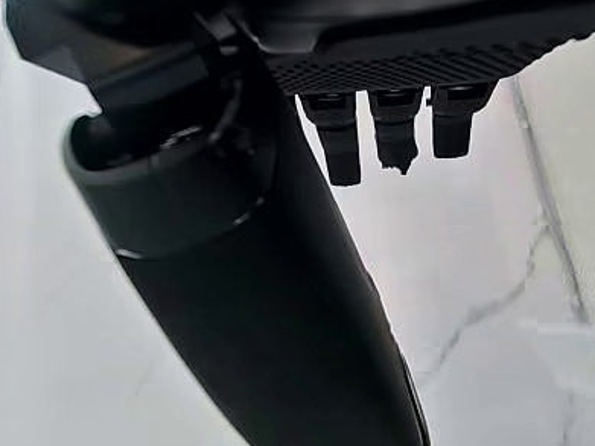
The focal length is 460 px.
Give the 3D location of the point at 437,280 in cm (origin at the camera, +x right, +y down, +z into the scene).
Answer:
(17.0, 7.0, 54.1)

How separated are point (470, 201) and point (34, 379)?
2.112 ft

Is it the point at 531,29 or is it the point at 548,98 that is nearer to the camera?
the point at 531,29

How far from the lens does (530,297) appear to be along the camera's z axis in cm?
50.1

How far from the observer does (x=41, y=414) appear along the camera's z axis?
0.665 m

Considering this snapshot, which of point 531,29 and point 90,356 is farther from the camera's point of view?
point 90,356

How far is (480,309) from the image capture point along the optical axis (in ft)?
1.701

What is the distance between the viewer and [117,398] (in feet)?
2.067

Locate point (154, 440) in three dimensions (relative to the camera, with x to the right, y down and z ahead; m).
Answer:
(-0.178, 0.273, 0.599)

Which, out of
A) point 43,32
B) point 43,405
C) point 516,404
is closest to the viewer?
point 43,32

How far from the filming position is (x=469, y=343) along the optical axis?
516mm

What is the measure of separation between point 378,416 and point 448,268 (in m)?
0.491

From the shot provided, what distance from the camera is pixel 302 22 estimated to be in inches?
2.16

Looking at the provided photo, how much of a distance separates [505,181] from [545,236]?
0.079 m

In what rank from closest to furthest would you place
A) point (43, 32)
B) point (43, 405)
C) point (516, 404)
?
1. point (43, 32)
2. point (516, 404)
3. point (43, 405)

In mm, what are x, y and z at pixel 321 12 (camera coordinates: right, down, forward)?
(3, -25, 53)

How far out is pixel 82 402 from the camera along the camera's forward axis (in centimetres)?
64.6

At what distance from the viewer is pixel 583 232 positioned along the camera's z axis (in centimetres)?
49.2

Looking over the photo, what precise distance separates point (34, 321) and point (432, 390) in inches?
22.37

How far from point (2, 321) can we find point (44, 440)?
0.190m

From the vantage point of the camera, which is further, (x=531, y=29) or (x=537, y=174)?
(x=537, y=174)

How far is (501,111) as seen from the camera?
21.50 inches

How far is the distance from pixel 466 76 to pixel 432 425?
52.5 centimetres
